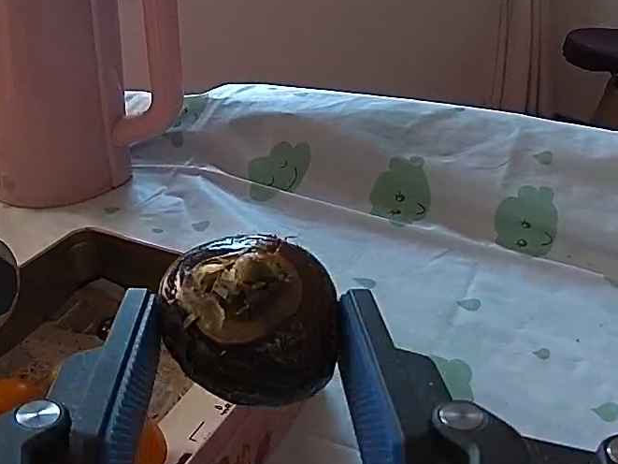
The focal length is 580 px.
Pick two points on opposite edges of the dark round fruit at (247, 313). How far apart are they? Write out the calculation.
Actual size ≈ 3.5 cm
Opposite edges: (246, 235), (250, 407)
Apparent size = √((250 - 246)² + (407 - 235)²) = 172 px
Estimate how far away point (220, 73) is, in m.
1.420
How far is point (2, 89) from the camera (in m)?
0.416
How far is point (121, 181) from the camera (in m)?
0.475
